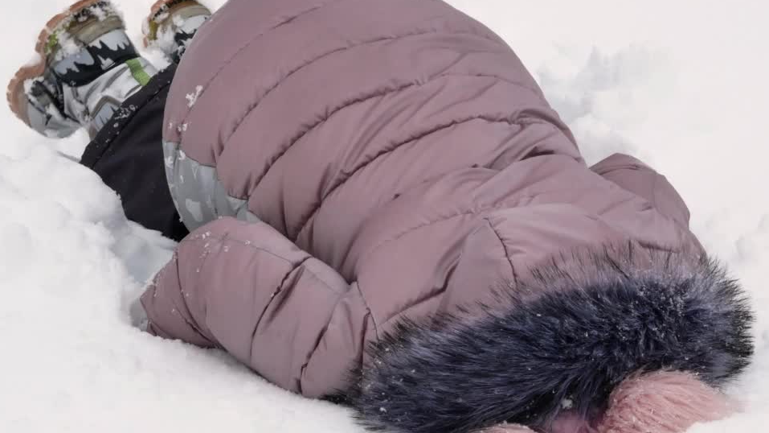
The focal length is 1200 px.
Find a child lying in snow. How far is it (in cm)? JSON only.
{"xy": [394, 214], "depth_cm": 101.7}
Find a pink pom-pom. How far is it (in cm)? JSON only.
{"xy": [661, 408], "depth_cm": 84.8}
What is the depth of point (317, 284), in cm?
98.7
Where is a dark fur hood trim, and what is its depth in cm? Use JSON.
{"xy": [557, 344], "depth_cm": 84.8}
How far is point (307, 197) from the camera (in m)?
1.094
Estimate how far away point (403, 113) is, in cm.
108.8
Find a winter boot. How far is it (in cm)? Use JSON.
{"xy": [79, 71], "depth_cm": 150.8}
